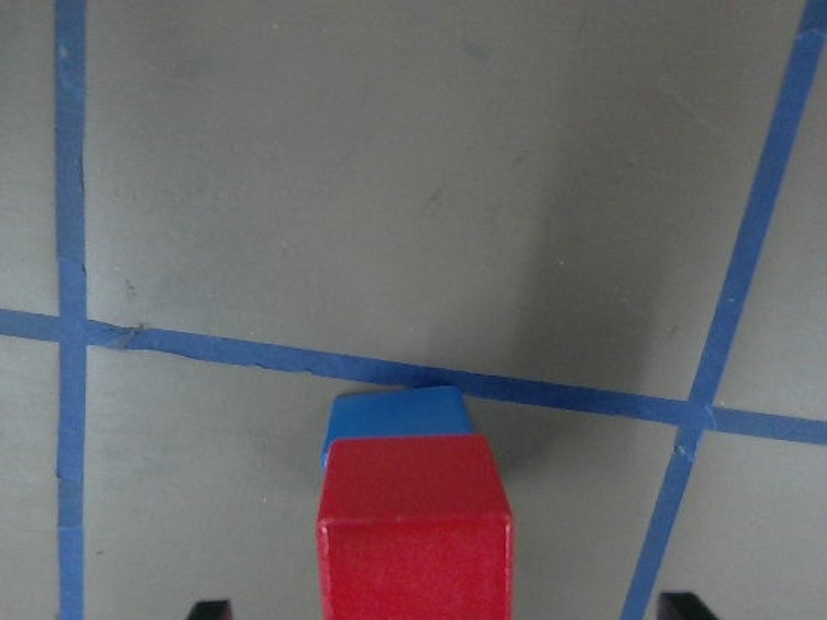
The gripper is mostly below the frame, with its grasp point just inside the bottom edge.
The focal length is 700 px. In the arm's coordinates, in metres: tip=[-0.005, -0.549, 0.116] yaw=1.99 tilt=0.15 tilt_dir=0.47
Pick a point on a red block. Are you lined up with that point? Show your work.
Red block: at (413, 529)
Spot straight below the gripper: (434, 571)
Offset right in the image ≈ -0.005 m
Offset up in the image ≈ 0.012 m
Image right, in the arm's axes = (cos(yaw), sin(yaw)) = (cos(1.99), sin(1.99)) = (-0.407, 0.913)
Image up, in the arm's axes = (-sin(yaw), cos(yaw)) = (-0.913, -0.407)
Move = offset right × image right + offset up × image up = -0.005 × (-0.407, 0.913) + 0.012 × (-0.913, -0.407) = (-0.009, -0.009) m
Target = tip + move = (-0.005, -0.549) + (-0.009, -0.009) = (-0.014, -0.558) m
Distance to move = √((-0.009)² + (-0.009)²) = 0.013 m
Lined up (within 0.02 m)? 0.013 < 0.02, so yes
